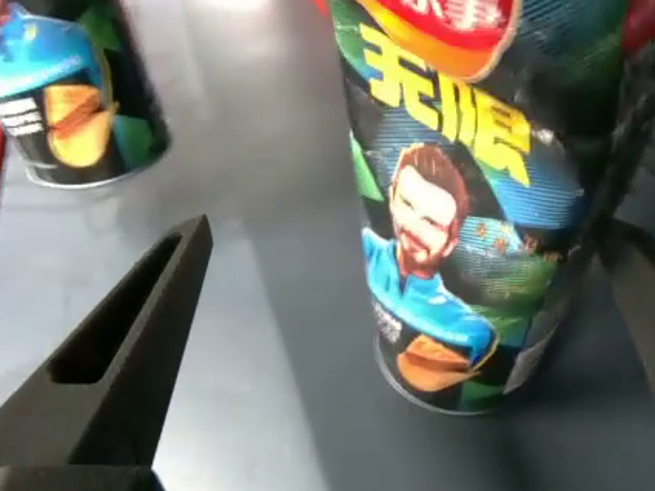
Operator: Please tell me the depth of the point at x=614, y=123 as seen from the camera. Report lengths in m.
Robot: approx. 0.085 m
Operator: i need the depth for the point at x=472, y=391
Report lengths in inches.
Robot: approx. 6.3 in
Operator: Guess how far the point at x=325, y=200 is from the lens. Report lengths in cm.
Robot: approx. 29.7 cm
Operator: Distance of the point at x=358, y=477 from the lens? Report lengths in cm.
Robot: approx. 19.5 cm
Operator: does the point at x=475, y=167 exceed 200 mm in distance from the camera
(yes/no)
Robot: no
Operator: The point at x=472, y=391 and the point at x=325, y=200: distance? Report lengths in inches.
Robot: approx. 6.4 in
